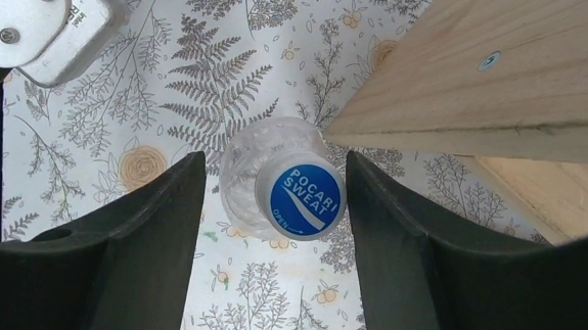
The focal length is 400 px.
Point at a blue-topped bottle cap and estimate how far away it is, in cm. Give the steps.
Position in the image: (300, 187)
Opposite edges: (273, 158), (331, 230)
Span in the image = √((331 - 273)² + (230 - 158)²) = 92 px
Real span ≈ 3.2 cm
Depth = focal length × real span / span in the image = 400 × 3.2 / 92 = 13.9 cm
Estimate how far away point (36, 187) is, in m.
0.329
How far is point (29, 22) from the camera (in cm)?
13.5
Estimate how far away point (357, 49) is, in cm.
36.4
